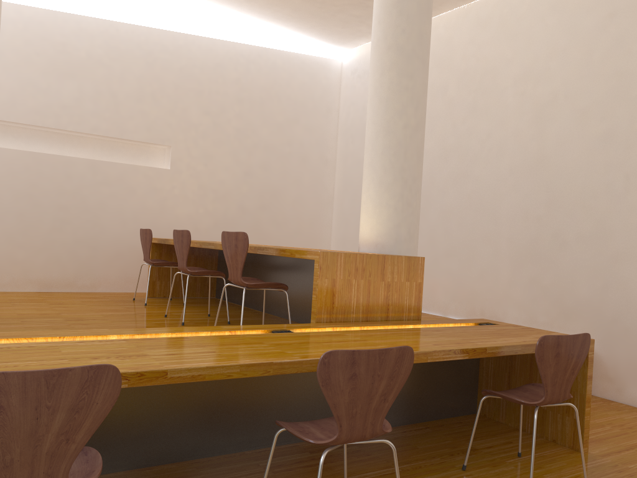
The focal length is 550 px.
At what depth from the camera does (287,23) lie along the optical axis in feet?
21.3

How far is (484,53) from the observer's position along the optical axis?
533cm

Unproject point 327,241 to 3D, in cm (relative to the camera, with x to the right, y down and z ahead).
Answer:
(12, 4, 734)

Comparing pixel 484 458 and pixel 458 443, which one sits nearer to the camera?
pixel 484 458

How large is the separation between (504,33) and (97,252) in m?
4.59

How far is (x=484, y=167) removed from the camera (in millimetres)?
5251

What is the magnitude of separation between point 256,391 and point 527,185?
128 inches

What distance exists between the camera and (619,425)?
11.4ft

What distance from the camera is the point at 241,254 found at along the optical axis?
3258 mm

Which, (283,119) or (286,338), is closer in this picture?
(286,338)

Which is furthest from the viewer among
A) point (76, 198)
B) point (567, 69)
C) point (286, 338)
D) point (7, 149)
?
point (76, 198)

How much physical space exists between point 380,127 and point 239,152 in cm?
312

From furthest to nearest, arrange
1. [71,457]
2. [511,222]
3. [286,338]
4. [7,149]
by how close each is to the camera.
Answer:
[7,149], [511,222], [286,338], [71,457]

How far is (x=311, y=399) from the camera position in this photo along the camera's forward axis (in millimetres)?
2861

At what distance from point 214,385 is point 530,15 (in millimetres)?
4279

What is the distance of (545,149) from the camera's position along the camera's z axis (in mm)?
4704

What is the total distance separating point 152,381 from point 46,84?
4812 mm

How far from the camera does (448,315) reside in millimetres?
5532

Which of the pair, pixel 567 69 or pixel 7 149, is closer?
pixel 567 69

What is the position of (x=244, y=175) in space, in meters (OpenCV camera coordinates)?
(-0.89, -0.76, 6.67)

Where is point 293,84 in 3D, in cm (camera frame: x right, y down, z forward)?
(-31, -195, 700)

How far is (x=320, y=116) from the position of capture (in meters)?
7.23

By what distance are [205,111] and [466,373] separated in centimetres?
434
